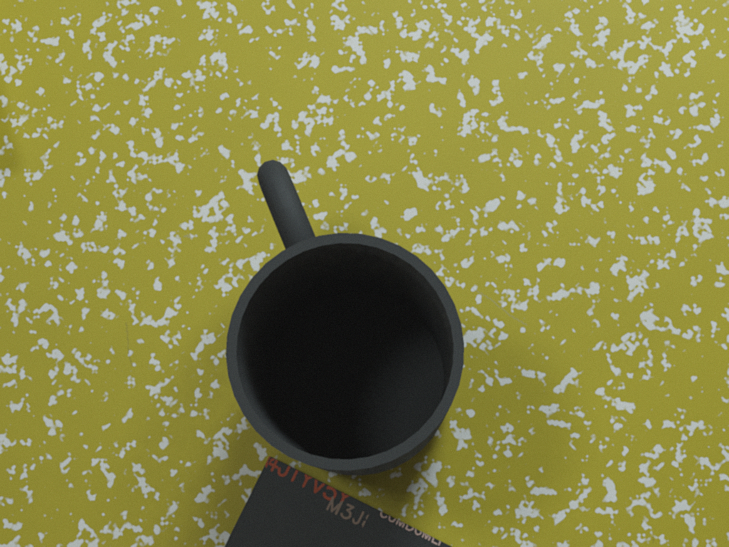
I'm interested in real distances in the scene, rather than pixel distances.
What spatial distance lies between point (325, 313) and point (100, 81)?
0.402 ft

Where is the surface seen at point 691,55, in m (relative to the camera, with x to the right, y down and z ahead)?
(0.121, -0.081, 0.461)

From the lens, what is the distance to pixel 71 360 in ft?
1.47

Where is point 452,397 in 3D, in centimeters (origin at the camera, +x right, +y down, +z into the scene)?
(2.5, 3.5, 34.9)

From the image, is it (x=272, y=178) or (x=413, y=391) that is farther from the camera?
(x=413, y=391)

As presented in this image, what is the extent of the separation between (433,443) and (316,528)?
5.1 centimetres

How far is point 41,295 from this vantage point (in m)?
0.45

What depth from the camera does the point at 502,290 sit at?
1.469 feet

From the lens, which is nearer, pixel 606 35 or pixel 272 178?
pixel 272 178

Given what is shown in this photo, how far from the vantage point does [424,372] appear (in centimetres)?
43.9

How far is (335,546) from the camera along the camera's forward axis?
423mm

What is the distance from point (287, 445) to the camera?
34.8 cm

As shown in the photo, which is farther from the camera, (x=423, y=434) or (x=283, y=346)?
(x=283, y=346)

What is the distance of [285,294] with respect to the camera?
39.7cm

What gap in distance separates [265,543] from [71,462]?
3.01 inches

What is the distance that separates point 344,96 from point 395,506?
15.1 centimetres

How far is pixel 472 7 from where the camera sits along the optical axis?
467 mm
